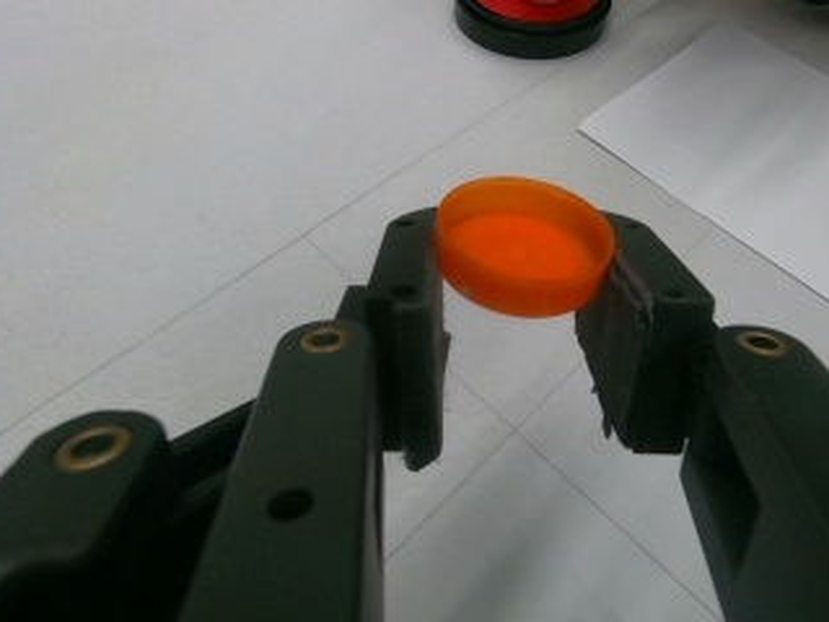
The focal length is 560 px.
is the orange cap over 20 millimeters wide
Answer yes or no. yes
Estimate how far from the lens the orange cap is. about 104 millimeters
